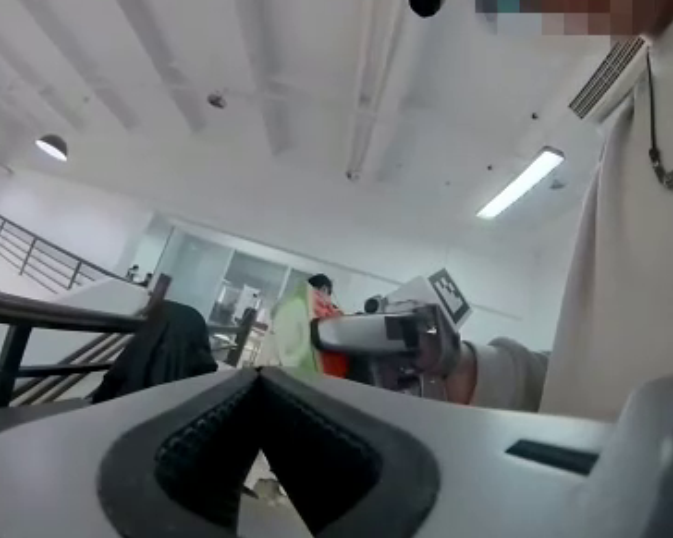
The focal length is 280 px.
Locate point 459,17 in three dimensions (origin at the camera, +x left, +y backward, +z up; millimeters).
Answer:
(-1075, -1642, 1833)

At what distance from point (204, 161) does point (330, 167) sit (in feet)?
6.771

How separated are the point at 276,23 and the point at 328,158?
2.130 metres

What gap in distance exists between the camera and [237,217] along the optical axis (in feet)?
12.545

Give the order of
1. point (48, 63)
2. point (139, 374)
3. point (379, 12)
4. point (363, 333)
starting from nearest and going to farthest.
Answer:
1. point (363, 333)
2. point (139, 374)
3. point (379, 12)
4. point (48, 63)

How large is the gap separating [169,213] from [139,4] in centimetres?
301.3

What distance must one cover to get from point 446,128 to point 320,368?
10.715ft

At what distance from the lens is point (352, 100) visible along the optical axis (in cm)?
258.1

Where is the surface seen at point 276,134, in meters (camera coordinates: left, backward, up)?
(0.789, -3.586, 1.917)

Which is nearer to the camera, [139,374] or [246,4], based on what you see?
[139,374]

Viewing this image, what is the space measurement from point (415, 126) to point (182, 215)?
136.69 inches

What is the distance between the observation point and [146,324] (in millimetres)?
908

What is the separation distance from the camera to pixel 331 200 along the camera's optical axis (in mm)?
3943

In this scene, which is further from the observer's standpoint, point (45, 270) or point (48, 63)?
point (45, 270)

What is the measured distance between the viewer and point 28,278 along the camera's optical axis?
3.144 m

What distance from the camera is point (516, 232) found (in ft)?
13.200

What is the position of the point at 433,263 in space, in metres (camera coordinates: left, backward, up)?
(-1.314, -3.853, 0.059)

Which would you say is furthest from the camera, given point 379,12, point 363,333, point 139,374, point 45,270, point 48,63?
point 45,270

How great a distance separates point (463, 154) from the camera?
121.59 inches

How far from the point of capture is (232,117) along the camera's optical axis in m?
3.529

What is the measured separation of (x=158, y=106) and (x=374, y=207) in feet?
12.231

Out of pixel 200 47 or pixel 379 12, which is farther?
pixel 200 47

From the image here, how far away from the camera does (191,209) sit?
379.0cm
